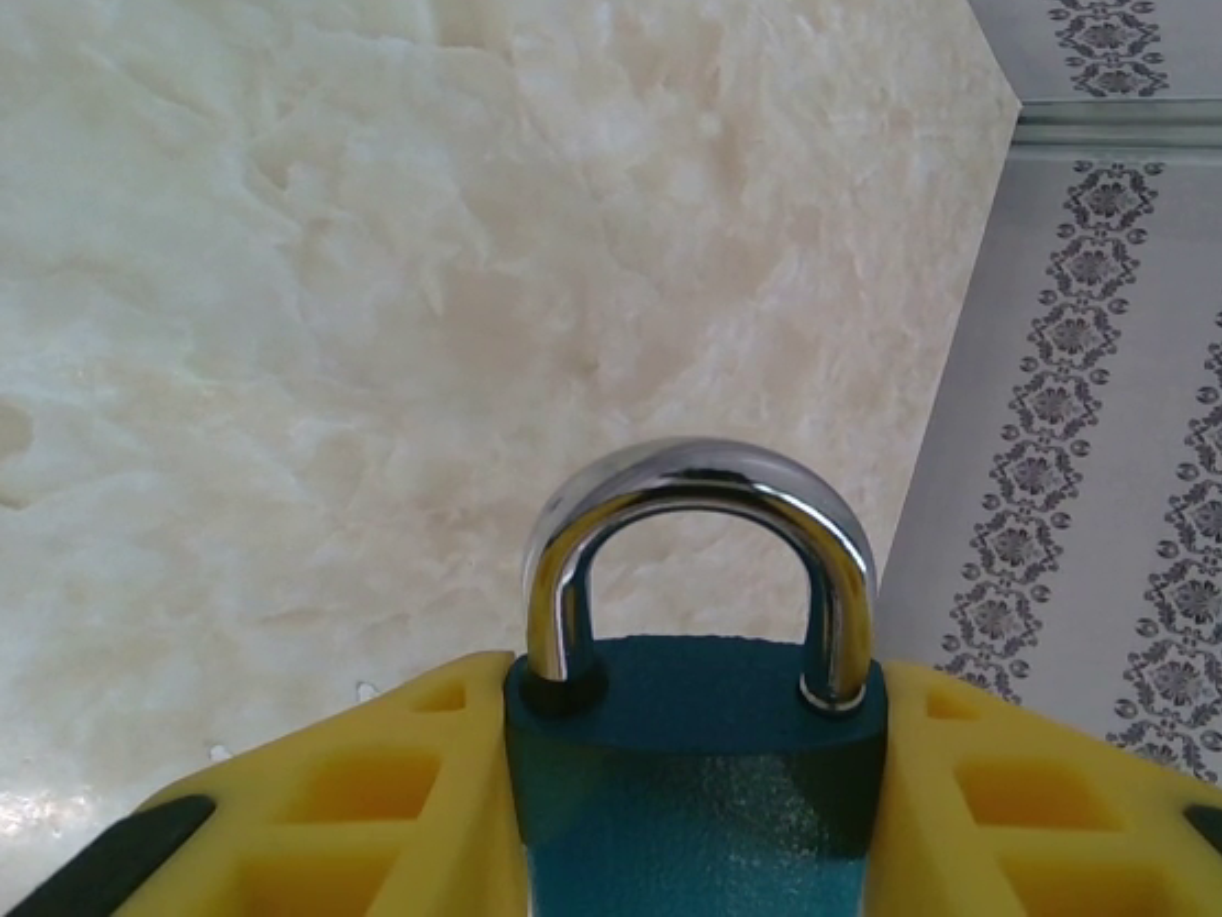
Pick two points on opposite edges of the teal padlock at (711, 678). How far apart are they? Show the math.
Actual size ≈ 3.7 cm
Endpoints: (506, 678), (882, 678)
Apparent size = 882 - 506 = 376 px
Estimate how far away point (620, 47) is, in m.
0.35
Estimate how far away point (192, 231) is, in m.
0.24
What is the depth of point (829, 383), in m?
0.55
